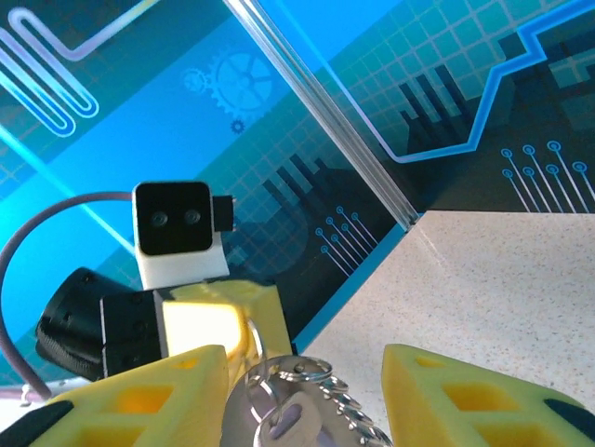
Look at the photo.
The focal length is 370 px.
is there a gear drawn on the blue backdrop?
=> yes, there is
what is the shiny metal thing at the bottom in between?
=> the two yellow gripper fingers
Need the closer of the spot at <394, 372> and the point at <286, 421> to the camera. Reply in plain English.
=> Between the spot at <394, 372> and the point at <286, 421>, the one more in the foreground is the spot at <394, 372>.
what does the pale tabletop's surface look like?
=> speckled with small dark flecks
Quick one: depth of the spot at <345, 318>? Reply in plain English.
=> In camera coordinates, the spot at <345, 318> has a depth of 74.6 cm.
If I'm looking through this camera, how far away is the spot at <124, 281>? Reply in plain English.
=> From the lens, the spot at <124, 281> is about 70.4 cm away.
